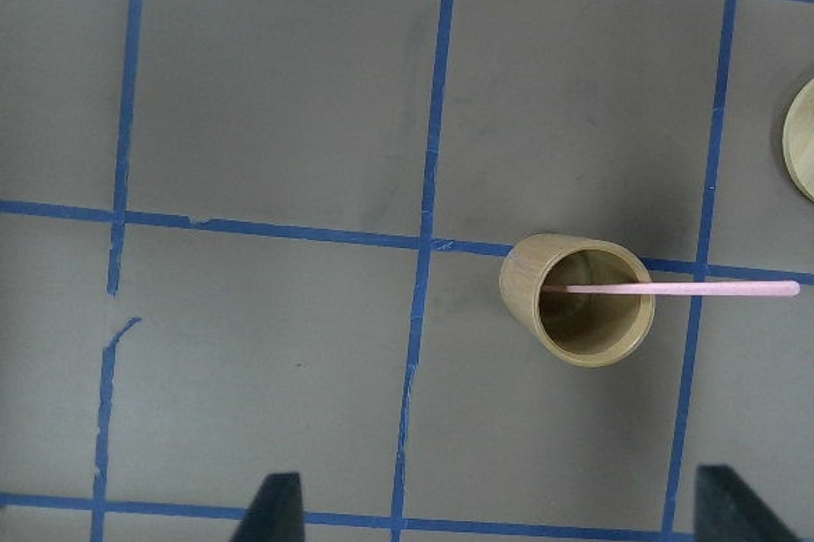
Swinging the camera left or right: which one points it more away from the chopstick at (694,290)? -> left
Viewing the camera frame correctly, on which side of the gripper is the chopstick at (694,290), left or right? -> right
